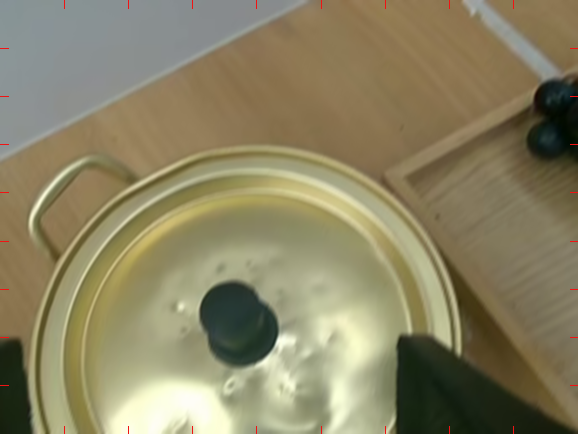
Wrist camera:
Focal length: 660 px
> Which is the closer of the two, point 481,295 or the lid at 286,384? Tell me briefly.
The lid at 286,384 is the nearer one.
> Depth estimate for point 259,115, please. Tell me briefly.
About 39.6 cm.
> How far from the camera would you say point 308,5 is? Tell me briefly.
Around 43.2 cm.
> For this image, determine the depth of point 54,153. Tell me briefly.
Looks like 39.8 cm.
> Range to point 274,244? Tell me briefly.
Its depth is about 27.5 cm.
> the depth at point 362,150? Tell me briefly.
That's 37.8 cm.
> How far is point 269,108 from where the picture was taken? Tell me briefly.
I'd say 39.8 cm.
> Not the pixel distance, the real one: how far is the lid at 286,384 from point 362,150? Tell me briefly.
They're about 17.1 cm apart.
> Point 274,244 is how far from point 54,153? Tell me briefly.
roughly 19.1 cm
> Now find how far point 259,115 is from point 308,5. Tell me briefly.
Close to 9.1 cm.
